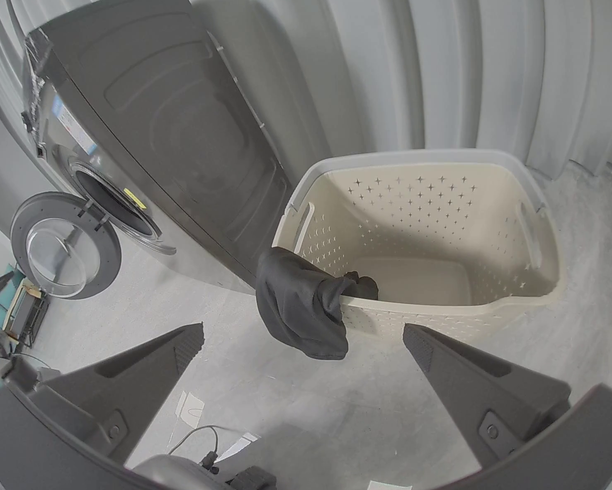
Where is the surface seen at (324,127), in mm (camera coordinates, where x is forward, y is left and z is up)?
(616, -59, 366)

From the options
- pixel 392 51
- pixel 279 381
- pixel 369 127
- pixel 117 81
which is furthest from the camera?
pixel 369 127

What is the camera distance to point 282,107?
2.082 ft

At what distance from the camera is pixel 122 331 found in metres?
0.847

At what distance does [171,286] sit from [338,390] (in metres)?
0.822

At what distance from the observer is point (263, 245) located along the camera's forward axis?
62.9cm

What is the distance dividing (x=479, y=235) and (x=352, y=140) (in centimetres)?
50.1

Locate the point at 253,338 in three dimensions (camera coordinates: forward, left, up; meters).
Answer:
(0.631, 0.158, -0.288)

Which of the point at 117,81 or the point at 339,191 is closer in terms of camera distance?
the point at 117,81

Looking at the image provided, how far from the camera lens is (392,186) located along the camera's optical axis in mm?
397

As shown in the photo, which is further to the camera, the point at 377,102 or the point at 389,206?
the point at 377,102

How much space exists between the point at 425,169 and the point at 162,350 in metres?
0.415

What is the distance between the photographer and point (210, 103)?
0.401 metres

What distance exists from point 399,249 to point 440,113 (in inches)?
16.72

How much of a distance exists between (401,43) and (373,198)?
0.412m

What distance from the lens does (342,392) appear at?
470 millimetres

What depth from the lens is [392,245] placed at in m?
0.566

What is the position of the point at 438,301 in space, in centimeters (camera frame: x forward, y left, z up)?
(50.6, -33.9, -15.1)

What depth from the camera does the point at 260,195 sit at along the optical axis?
601mm

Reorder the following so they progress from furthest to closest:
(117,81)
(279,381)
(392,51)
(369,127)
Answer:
(369,127) > (279,381) > (392,51) > (117,81)

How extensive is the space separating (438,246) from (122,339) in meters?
1.345

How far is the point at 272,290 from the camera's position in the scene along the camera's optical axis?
0.941ft

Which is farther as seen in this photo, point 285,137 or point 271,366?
point 285,137
